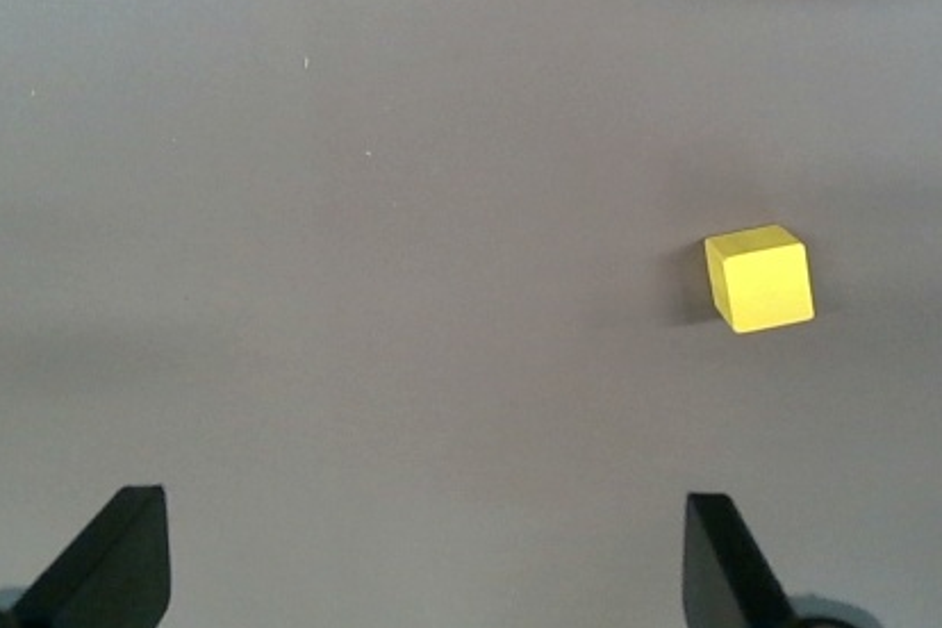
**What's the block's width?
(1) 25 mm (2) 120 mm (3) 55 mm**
3

